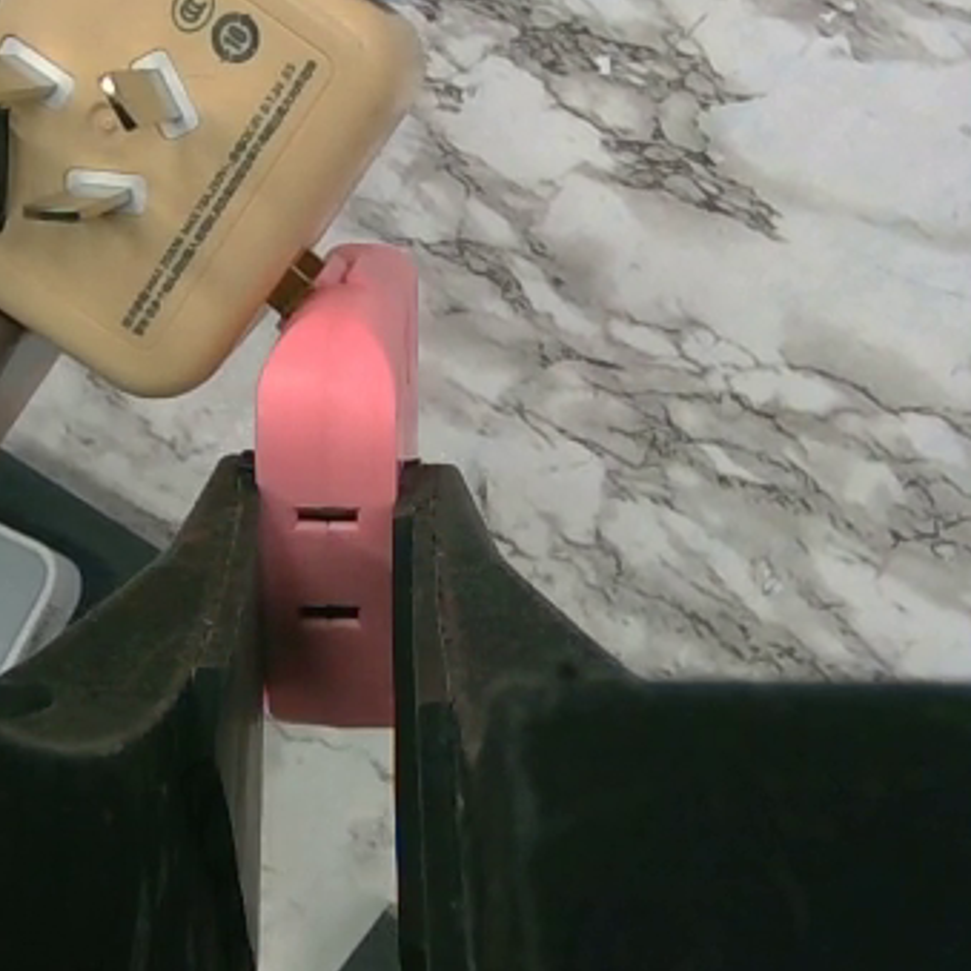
distance gripper fingertips→the pink plug located at (x=336, y=416)?

The pink plug located at (x=336, y=416) is 1.0 inches away.

